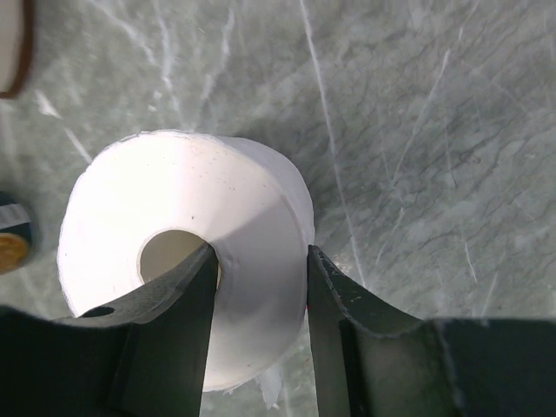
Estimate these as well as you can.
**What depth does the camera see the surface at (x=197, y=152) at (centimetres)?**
13.4 cm

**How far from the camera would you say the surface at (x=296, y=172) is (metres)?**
0.239 m

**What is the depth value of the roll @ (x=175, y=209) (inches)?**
5.4 in

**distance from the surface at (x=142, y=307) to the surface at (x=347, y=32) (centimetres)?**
21.7 cm

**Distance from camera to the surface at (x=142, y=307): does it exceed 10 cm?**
No

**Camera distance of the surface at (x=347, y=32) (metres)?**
0.224 m

